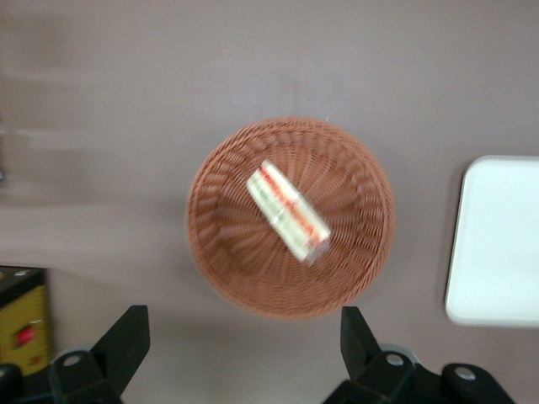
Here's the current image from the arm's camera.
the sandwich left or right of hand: right
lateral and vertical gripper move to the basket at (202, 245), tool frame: 9 cm to the left, then 6 cm down
